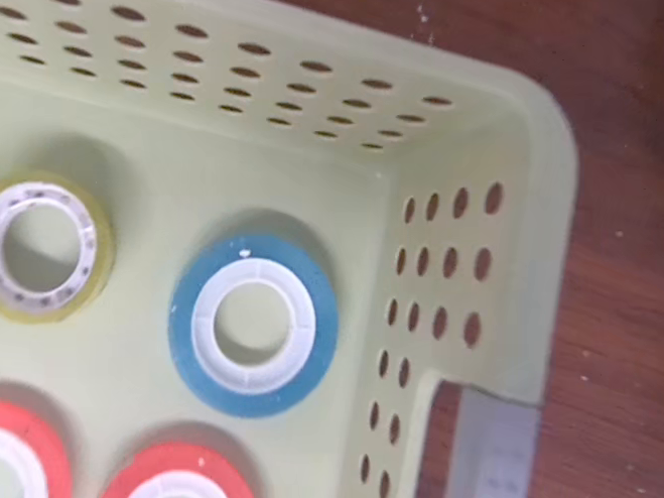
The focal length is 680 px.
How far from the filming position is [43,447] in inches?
8.02

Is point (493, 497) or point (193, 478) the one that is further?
point (193, 478)

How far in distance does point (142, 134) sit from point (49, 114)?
0.104 feet

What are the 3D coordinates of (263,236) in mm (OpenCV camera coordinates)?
(-24, -4, 225)

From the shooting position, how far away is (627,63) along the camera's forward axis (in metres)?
0.280

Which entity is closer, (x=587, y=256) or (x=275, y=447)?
(x=275, y=447)

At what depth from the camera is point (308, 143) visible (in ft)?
0.743

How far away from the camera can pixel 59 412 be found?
211 millimetres

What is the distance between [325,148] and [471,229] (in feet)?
0.204

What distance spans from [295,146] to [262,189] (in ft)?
0.058

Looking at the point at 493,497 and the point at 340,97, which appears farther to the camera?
the point at 340,97

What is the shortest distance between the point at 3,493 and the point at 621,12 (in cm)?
27.4

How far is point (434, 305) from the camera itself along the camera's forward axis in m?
0.200

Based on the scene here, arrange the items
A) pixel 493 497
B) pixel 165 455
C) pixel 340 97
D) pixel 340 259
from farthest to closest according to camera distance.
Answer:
pixel 340 259 → pixel 165 455 → pixel 340 97 → pixel 493 497

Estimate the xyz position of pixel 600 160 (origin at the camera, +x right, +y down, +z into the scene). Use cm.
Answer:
(9.5, -3.1, 27.5)

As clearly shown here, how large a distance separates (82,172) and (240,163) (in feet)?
0.177

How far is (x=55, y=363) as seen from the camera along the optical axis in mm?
211

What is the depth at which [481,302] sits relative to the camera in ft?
0.580

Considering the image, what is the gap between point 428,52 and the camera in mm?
156

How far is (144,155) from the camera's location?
8.74 inches

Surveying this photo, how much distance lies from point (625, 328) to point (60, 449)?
20.4cm

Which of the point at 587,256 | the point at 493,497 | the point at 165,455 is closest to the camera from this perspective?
the point at 493,497

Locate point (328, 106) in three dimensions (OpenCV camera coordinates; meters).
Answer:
(-0.002, -0.037, 0.190)
